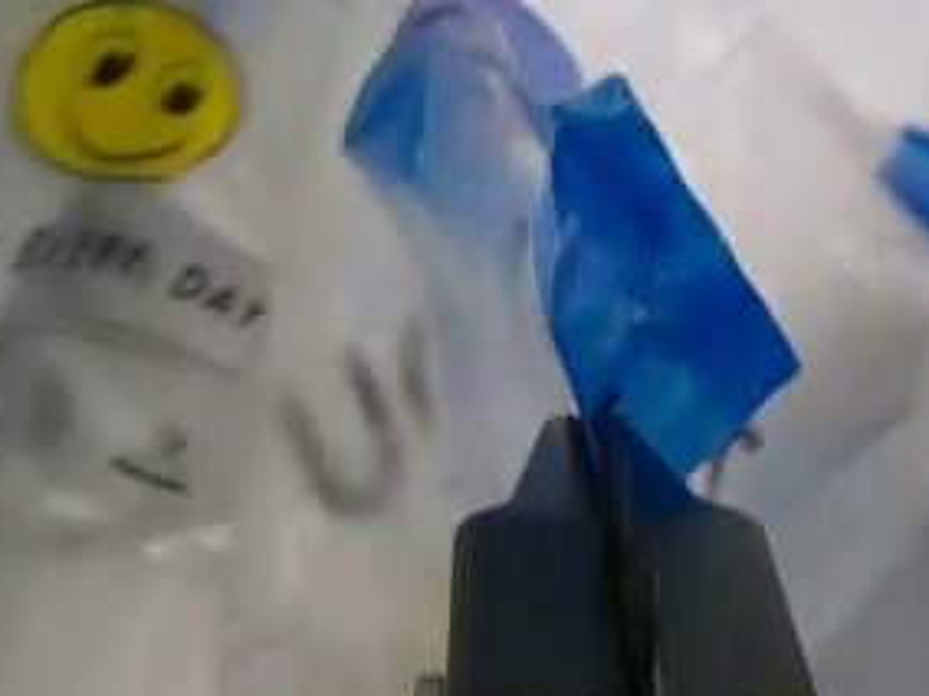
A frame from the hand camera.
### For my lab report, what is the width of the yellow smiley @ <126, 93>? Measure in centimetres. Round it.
6 cm

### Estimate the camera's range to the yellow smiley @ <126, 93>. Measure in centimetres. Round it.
38 cm

